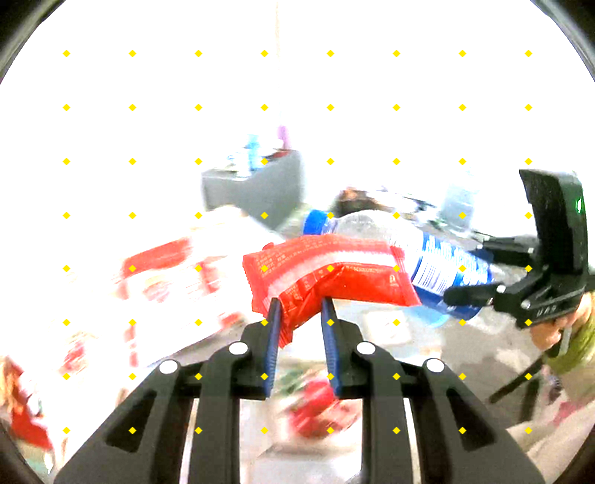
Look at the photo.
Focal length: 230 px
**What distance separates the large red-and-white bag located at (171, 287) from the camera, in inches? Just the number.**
12.5

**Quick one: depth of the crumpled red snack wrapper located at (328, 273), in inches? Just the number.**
4.6

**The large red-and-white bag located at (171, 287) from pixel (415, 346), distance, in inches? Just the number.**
14.4

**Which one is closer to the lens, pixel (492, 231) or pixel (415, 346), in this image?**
pixel (415, 346)

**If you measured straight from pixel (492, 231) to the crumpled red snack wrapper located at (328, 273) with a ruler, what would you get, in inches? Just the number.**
69.5

